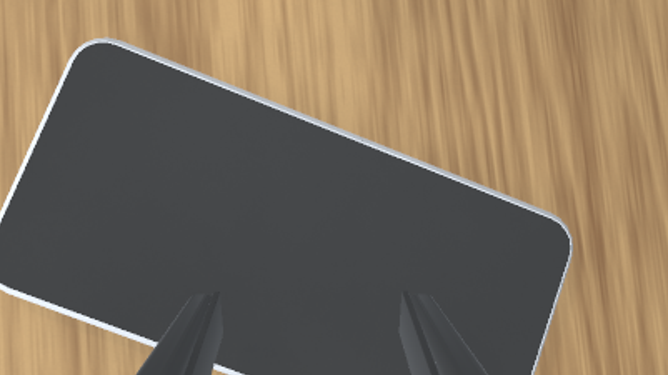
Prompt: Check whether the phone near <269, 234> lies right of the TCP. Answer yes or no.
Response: no

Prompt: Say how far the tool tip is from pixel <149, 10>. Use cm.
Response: 9.8 centimetres

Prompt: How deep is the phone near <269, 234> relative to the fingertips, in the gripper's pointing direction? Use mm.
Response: 19 millimetres

